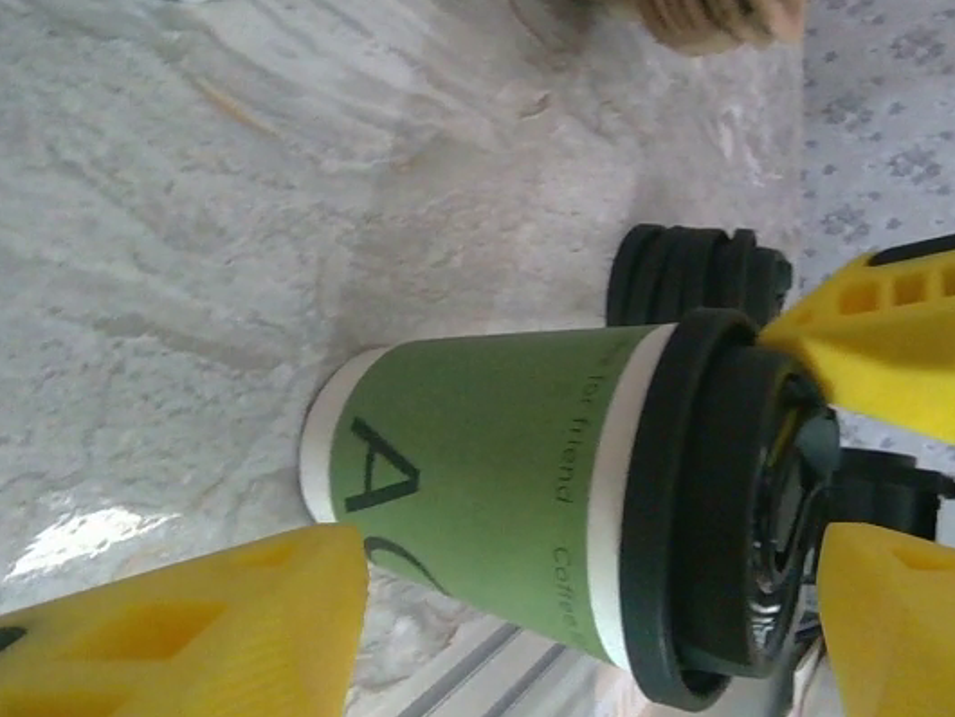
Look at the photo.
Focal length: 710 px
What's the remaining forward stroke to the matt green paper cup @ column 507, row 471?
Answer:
5.0cm
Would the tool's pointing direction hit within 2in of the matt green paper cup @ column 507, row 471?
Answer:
yes
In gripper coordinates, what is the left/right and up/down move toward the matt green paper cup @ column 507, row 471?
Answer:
1.8cm left and 2.6cm down
